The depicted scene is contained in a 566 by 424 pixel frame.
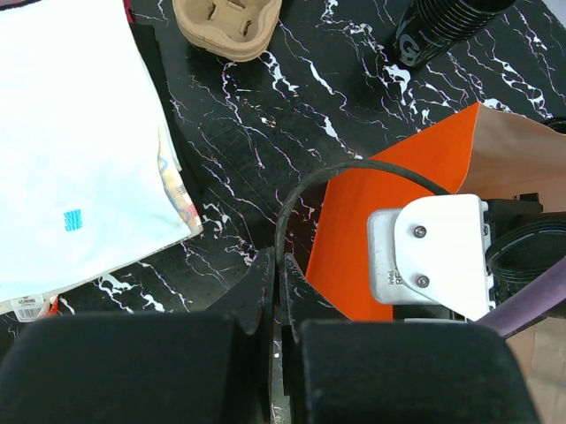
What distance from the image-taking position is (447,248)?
148mm

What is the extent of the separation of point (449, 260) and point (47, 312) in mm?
408

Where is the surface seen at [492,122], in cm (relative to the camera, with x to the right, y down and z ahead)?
(14.2, -6.3, 23.3)

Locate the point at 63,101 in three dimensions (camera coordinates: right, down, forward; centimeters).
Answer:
(-22.3, -11.5, 34.4)

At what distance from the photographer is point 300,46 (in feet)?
1.455

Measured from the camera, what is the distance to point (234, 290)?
0.097 m

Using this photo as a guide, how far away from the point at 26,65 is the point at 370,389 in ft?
1.409

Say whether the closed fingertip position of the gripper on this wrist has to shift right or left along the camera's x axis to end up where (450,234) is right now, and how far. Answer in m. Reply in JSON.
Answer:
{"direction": "right", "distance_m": 0.073}

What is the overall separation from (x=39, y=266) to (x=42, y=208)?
6.1cm

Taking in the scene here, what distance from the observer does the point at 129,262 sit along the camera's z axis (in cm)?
38.0

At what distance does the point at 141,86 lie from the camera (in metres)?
0.357

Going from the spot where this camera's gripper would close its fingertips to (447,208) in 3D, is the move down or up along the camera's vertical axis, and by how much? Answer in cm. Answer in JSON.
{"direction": "up", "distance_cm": 2.2}

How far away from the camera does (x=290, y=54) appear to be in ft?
1.447

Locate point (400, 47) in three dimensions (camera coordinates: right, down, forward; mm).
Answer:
(148, -214, 436)

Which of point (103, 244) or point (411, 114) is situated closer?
point (103, 244)

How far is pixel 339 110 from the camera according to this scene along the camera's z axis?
447mm

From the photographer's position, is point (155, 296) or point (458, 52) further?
point (458, 52)

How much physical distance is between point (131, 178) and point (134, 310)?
0.152 metres

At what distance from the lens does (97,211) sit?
36.3cm

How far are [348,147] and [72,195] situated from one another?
325mm

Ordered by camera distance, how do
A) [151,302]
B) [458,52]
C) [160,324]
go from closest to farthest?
[160,324] → [151,302] → [458,52]

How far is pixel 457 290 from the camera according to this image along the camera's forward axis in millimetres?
144

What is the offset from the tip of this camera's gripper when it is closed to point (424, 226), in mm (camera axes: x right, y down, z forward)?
(63, -14, 1)

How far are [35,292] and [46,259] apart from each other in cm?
3.6

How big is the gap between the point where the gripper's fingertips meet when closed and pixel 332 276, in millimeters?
195

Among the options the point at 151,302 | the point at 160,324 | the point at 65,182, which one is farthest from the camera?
the point at 151,302

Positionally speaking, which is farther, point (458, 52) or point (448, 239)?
point (458, 52)
